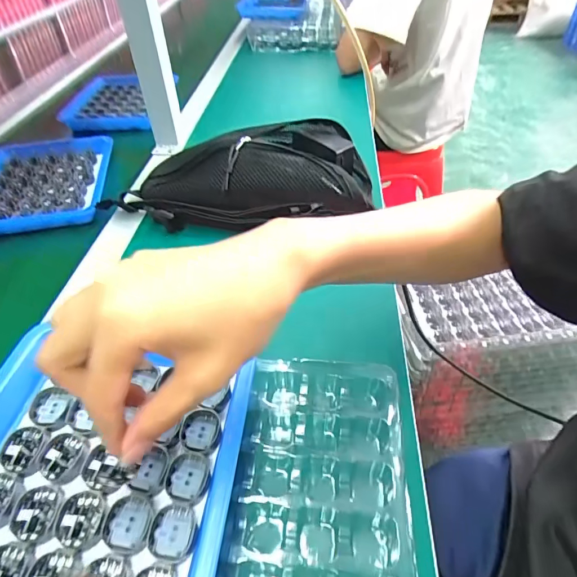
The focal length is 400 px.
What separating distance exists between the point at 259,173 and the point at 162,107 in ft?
0.748

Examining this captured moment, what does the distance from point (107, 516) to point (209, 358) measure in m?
0.129

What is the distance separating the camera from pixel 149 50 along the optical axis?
530 millimetres

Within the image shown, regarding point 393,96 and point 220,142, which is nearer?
point 220,142

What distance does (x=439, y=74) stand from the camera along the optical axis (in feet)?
2.857

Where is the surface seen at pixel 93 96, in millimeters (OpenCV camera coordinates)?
(-364, -358, 743)

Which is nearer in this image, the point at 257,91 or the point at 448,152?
the point at 257,91

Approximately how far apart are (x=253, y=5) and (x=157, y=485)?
1088 mm

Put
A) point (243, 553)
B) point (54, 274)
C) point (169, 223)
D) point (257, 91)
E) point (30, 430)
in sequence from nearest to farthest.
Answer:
point (243, 553), point (30, 430), point (169, 223), point (54, 274), point (257, 91)

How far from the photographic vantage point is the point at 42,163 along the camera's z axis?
57.4 cm

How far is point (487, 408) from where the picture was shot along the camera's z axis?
0.663m

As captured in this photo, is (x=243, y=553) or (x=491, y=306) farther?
(x=491, y=306)

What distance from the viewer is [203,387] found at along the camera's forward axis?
0.188 m

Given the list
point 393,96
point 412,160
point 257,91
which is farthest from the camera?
point 412,160

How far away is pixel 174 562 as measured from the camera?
216 millimetres

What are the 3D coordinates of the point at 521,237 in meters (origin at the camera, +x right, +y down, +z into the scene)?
(0.165, -0.036, 0.282)

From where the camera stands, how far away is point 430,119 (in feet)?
3.151

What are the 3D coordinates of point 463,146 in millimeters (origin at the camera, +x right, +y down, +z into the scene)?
(804, -654, 1831)

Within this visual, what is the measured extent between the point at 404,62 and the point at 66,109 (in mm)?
731

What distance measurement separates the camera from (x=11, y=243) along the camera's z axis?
485 millimetres

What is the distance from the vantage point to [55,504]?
0.233 meters

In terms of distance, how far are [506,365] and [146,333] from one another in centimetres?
55.2

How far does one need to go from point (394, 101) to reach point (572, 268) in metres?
0.793
